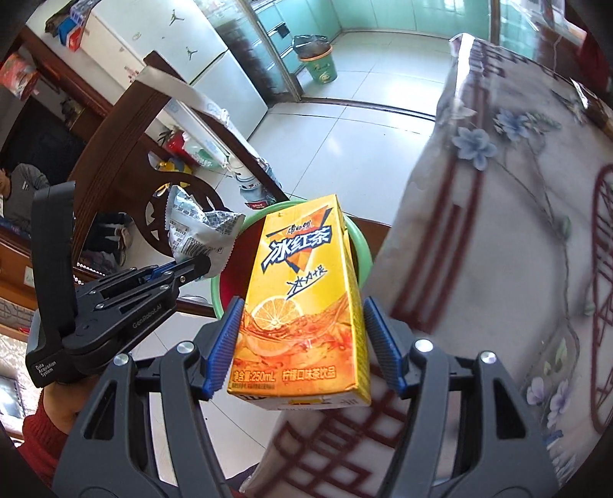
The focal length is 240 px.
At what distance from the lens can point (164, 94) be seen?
29.5 cm

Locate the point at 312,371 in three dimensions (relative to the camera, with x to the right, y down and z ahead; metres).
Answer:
(0.003, 0.050, 0.080)

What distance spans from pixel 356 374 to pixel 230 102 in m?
1.609

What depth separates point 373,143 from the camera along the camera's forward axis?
1155 millimetres

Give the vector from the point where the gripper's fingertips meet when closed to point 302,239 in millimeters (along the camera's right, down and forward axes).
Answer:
(-3, -37, 8)

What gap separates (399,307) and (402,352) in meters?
0.124

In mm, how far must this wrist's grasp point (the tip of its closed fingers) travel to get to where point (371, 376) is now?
107

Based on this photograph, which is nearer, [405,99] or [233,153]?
[233,153]

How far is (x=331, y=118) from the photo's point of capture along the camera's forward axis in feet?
4.373

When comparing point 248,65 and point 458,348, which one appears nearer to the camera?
point 458,348

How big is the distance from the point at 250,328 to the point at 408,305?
0.141 m

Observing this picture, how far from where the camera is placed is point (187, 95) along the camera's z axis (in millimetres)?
318

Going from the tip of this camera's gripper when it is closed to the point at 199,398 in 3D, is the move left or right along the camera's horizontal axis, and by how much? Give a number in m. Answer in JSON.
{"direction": "left", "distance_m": 0.037}

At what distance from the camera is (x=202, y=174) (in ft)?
5.202

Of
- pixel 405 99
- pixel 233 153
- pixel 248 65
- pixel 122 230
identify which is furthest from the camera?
pixel 122 230

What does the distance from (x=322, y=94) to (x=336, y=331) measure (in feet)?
5.741

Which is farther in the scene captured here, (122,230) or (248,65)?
(122,230)

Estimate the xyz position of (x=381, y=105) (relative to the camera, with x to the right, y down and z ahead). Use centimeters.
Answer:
(47.5, -83.9, 123.8)

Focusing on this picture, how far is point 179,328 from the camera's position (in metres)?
1.147

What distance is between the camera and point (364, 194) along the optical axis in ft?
3.520

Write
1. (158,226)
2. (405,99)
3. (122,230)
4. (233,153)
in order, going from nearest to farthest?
(158,226), (233,153), (405,99), (122,230)

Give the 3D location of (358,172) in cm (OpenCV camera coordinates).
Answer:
(26.4, -33.6, 112.4)

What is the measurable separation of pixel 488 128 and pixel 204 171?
1.740 meters

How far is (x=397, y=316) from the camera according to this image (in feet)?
0.602

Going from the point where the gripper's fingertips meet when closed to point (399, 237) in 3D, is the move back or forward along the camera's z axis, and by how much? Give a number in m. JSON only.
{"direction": "forward", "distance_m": 0.085}

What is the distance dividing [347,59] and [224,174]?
4.683 ft

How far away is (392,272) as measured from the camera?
201 millimetres
